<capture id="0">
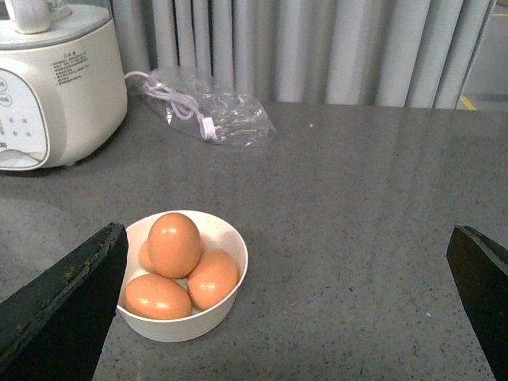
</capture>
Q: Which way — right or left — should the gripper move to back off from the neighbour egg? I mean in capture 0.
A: Right.
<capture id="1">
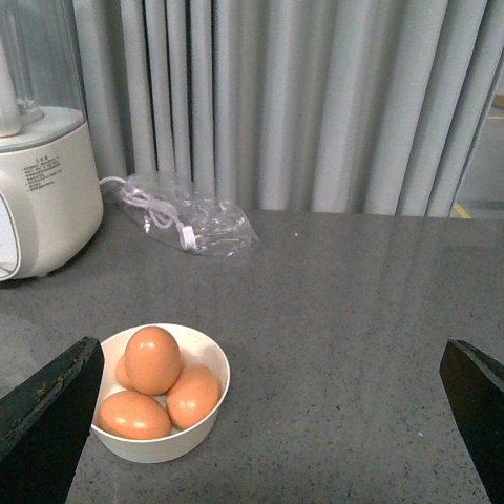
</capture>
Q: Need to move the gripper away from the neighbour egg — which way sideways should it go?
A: Right.
